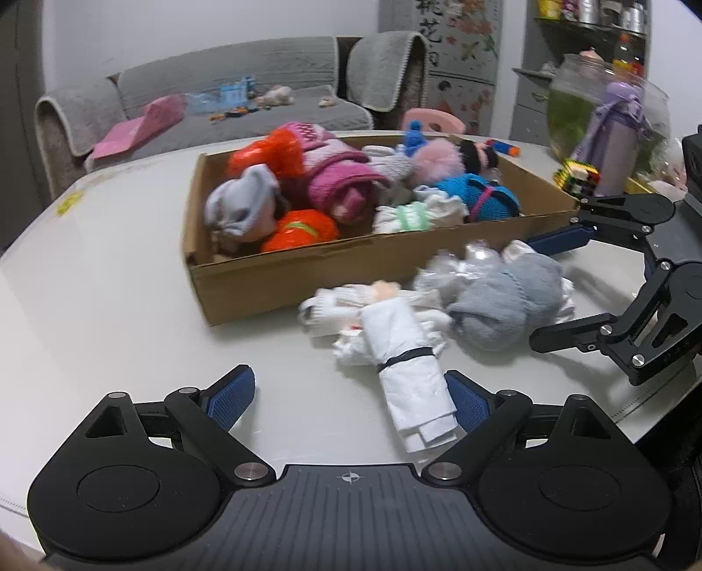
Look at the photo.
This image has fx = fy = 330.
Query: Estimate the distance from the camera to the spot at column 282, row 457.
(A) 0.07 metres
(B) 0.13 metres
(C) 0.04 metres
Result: (B)
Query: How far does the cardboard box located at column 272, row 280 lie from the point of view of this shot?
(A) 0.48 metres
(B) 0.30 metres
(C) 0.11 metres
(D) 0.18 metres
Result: (D)
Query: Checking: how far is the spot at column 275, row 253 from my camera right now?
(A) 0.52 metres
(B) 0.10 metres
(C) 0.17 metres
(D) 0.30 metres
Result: (C)
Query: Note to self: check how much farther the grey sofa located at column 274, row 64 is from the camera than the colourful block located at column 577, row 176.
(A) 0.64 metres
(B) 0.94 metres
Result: (B)
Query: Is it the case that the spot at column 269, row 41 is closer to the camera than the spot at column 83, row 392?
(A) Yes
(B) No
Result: (B)
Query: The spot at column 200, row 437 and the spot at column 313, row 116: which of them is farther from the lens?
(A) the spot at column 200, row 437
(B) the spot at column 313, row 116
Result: (B)
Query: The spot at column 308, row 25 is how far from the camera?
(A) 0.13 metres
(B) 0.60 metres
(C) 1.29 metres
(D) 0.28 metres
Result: (C)
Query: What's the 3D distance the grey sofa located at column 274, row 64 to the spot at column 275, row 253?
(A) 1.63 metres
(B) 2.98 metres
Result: (A)
